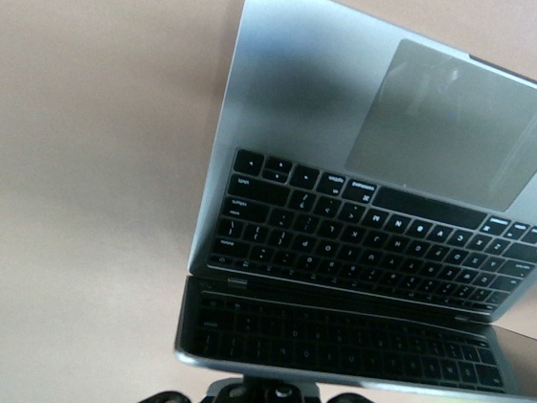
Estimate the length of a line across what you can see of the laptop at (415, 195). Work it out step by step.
Physical size ≈ 20.4 cm
Opposite edges: (383, 387), (441, 44)
Apparent size = √((441 − 383)² + (387 − 44)²) = 348 px
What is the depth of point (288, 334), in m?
0.245
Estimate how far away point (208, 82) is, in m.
0.211
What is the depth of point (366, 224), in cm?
27.6
